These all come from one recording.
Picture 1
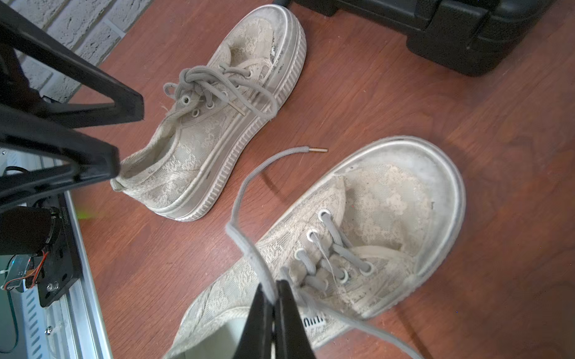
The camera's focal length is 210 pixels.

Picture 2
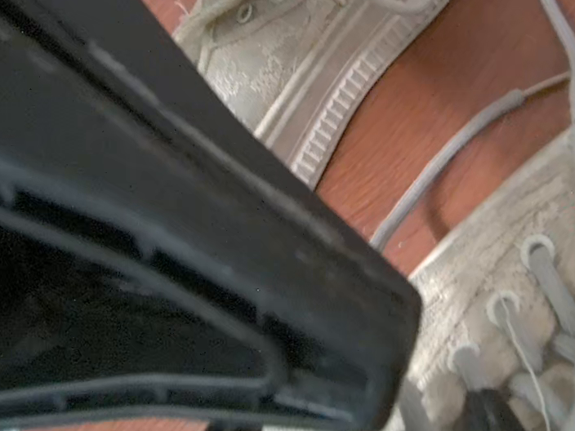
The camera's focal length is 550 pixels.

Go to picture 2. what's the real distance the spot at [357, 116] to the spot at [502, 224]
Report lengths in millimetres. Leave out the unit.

112

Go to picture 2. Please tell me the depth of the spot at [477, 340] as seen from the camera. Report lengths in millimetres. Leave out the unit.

133

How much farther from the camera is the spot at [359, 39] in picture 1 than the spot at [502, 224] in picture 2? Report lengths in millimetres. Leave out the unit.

82

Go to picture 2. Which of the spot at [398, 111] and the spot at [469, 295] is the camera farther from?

spot at [398, 111]

